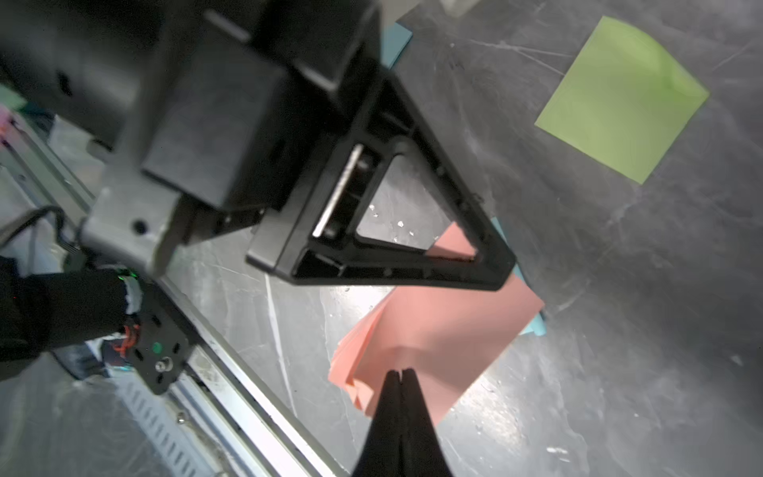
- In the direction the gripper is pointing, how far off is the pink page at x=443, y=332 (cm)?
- 1.6 centimetres.
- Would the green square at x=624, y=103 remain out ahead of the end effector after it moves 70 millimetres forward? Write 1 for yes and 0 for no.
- 1
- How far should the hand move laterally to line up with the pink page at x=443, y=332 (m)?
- Right by 0.019 metres.
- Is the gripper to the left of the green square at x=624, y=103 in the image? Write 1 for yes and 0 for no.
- 1
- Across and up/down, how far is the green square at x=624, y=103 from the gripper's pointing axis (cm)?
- Right by 14.3 centimetres; up by 8.1 centimetres.
